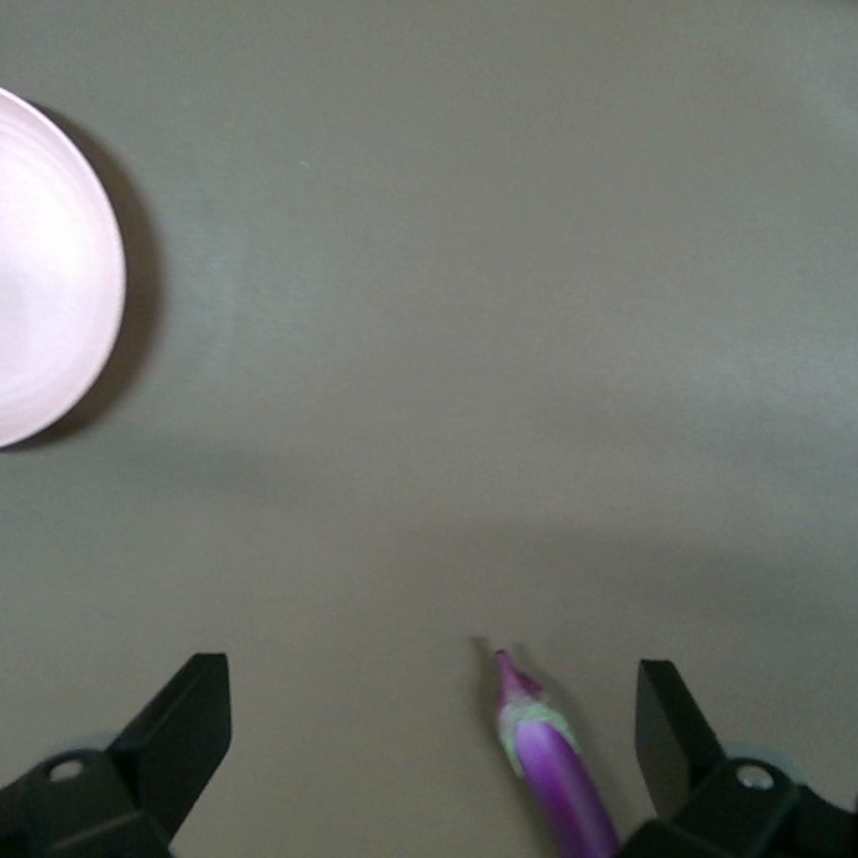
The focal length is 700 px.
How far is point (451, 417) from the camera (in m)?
0.401
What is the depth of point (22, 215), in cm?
37.4
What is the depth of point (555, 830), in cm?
40.1
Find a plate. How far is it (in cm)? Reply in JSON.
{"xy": [4, 206], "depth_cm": 37.4}
